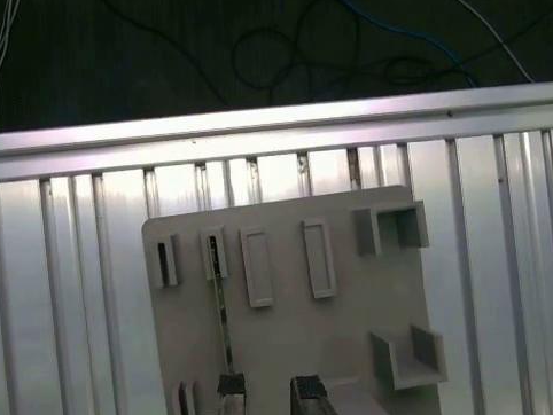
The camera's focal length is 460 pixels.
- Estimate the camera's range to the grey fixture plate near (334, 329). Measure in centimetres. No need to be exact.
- Approximately 35 centimetres.
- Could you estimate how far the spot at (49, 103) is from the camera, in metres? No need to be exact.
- Approximately 1.14 metres.
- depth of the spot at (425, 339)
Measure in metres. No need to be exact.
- Approximately 0.33 metres.
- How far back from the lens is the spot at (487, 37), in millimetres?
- Approximately 1287 millimetres.
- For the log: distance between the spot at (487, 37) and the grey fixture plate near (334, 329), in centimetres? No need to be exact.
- Approximately 121 centimetres.
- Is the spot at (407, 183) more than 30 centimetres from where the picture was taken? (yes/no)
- Yes.
